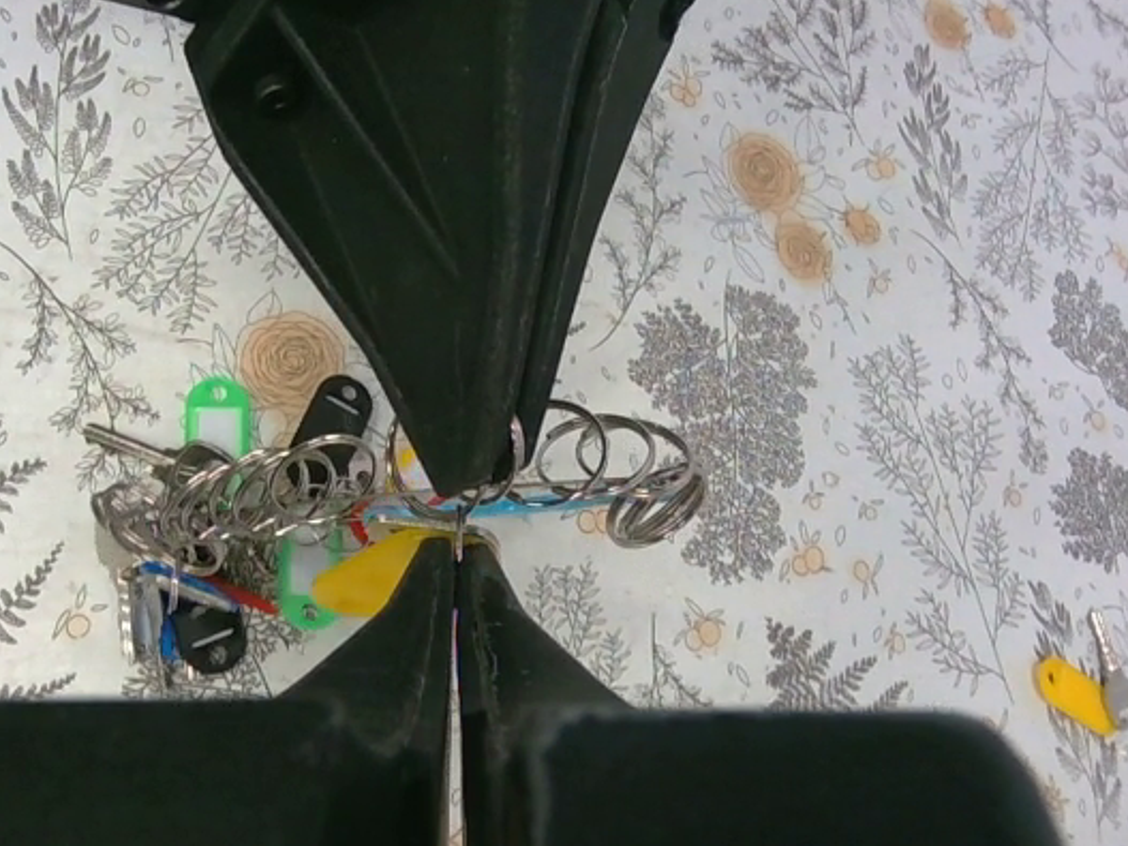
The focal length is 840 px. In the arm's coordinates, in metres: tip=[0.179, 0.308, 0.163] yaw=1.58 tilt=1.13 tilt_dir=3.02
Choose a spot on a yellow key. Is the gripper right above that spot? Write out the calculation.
Yellow key: at (1069, 690)
Going straight down, the gripper lands at: (350, 612)
Offset right in the image ~ 0.317 m
Offset up in the image ~ -0.031 m
Image right, in the arm's axes = (cos(yaw), sin(yaw)) = (cos(1.58), sin(1.58)) = (-0.009, 1.000)
Image up, in the arm's axes = (-sin(yaw), cos(yaw)) = (-1.000, -0.009)
Move = offset right * image right + offset up * image up = 0.317 * (-0.009, 1.000) + (-0.031) * (-1.000, -0.009) = (0.028, 0.317) m
Target = tip + move = (0.179, 0.308) + (0.028, 0.317) = (0.207, 0.625) m
Length of the move = sqrt(0.028**2 + 0.317**2) = 0.318 m
Lined up (within 0.02 m)? 0.318 >= 0.02, so no
